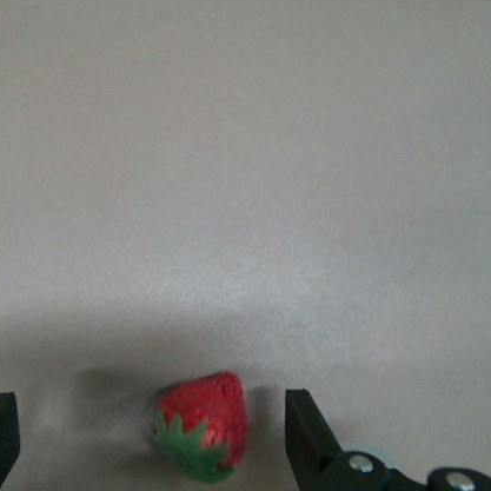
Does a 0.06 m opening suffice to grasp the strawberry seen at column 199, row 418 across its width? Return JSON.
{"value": true}

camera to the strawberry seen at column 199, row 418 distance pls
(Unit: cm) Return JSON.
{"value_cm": 14.7}

